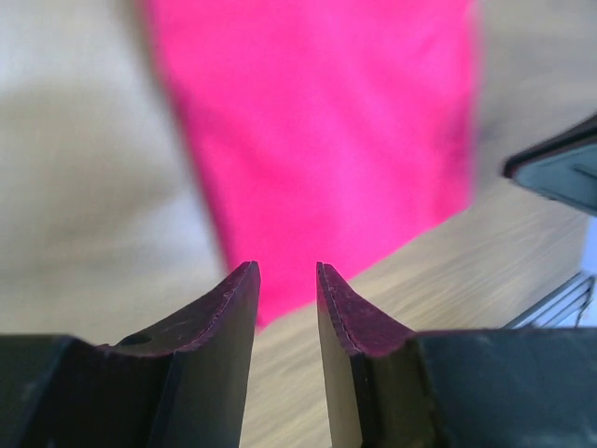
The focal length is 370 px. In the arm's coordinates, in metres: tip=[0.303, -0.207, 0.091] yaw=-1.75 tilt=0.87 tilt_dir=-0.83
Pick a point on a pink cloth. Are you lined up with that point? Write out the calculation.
Pink cloth: at (324, 111)
Spot straight below the gripper: (213, 232)
Gap right in the image ≈ 0.071 m
Gap up in the image ≈ 0.069 m
Image right, in the arm's axes = (cos(yaw), sin(yaw)) = (cos(-1.75), sin(-1.75)) = (-0.178, -0.984)
Image up, in the arm's axes = (-sin(yaw), cos(yaw)) = (0.984, -0.178)
Move = gap right · image right + gap up · image up = 0.071 · (-0.178, -0.984) + 0.069 · (0.984, -0.178) = (0.055, -0.082) m
Target = tip + move = (0.303, -0.207) + (0.055, -0.082) = (0.358, -0.289) m
Distance to move = √(0.055² + (-0.082)²) = 0.099 m
Lined up (within 0.02 m)? 0.099 ≥ 0.02, so no
